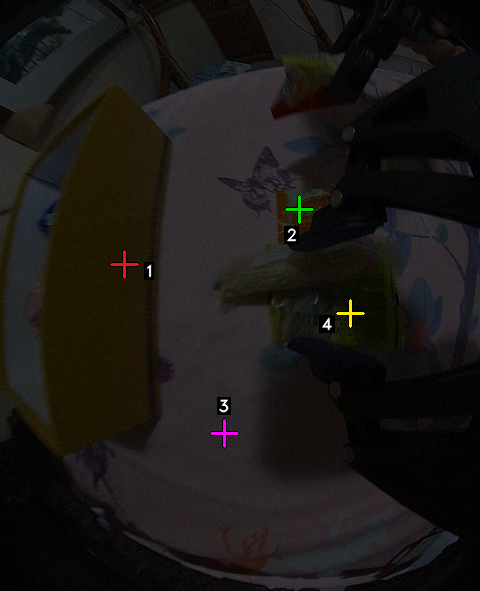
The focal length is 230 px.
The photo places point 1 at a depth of seventeen centimetres.
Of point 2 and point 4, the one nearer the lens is point 4.
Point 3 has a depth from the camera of eighteen centimetres.
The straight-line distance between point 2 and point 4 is nine centimetres.
